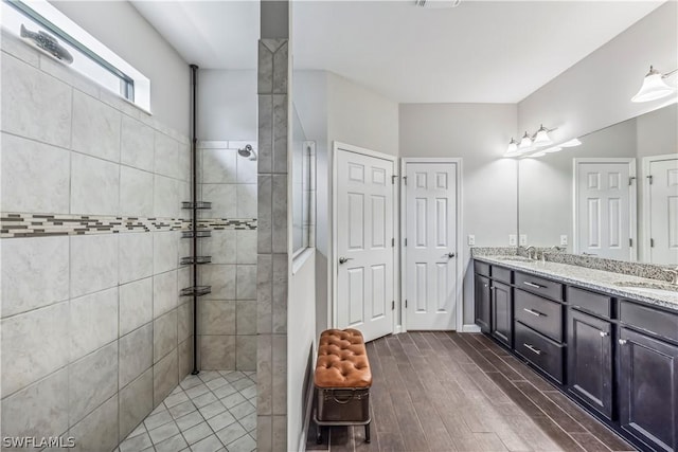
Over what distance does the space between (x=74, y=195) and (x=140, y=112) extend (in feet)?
2.51

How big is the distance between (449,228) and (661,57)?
6.80 ft

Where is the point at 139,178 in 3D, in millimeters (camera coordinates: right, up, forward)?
(-1306, 312, 1868)

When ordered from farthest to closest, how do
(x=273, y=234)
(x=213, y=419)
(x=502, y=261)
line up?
(x=502, y=261) > (x=213, y=419) > (x=273, y=234)

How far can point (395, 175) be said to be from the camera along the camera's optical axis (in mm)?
3352

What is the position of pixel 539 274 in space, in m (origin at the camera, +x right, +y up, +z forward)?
(1.63, -0.39, 2.31)

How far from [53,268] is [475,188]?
3695 mm

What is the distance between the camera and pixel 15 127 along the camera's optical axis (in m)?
1.14

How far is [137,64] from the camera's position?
189 centimetres

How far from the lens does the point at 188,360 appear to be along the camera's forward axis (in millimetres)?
2416

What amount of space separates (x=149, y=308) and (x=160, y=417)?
73 cm

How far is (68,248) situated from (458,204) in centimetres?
343

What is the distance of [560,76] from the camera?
2840 millimetres

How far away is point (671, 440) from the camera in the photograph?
1407 mm

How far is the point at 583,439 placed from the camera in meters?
1.69

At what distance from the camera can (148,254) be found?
1.95 metres

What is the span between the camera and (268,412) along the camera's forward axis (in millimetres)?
1155

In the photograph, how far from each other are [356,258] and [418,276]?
36.3 inches

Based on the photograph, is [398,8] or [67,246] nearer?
[67,246]

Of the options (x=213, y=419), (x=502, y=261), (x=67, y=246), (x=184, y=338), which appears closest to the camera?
(x=67, y=246)

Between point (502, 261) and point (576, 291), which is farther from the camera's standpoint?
point (502, 261)

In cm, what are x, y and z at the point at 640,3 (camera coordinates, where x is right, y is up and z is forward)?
(202, 149, 192)

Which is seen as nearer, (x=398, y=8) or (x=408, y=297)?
(x=398, y=8)
